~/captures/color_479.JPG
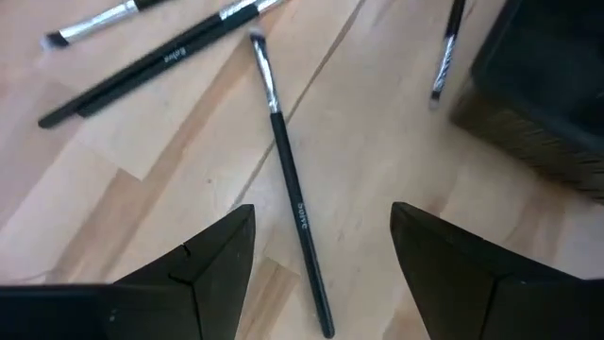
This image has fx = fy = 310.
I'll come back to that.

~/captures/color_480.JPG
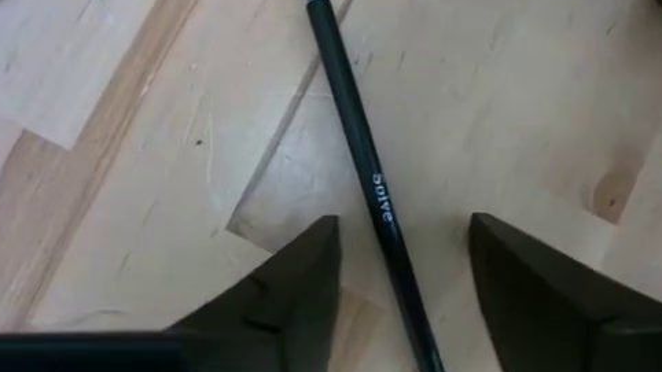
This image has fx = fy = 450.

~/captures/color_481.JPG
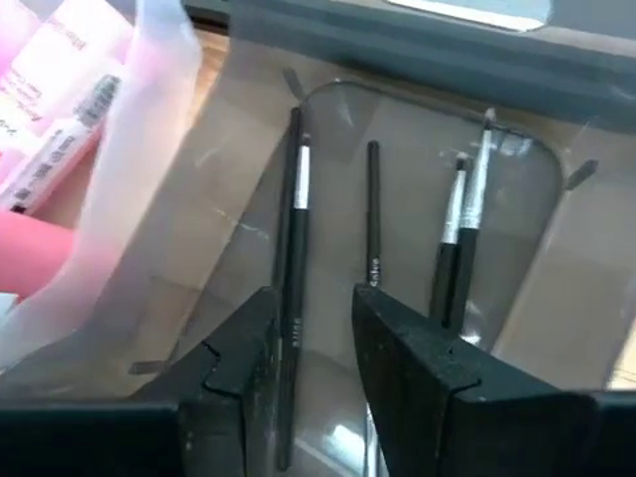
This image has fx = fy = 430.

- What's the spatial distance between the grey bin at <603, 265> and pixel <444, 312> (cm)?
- ~6.0 centimetres
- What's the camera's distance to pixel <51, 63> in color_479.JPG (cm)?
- Pixel <51, 63> in color_479.JPG sits about 16.0 centimetres away.
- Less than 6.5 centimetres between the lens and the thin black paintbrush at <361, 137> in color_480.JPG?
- no
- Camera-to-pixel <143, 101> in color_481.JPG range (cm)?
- It's about 18.4 centimetres away.
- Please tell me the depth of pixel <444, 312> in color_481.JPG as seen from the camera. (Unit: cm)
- Maybe 17.6 centimetres.
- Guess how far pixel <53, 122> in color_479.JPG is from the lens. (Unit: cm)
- Roughly 15.2 centimetres from the viewpoint.
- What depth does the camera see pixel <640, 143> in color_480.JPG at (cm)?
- That's 10.5 centimetres.
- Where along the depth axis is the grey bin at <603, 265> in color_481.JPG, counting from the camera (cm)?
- The depth is 16.9 centimetres.
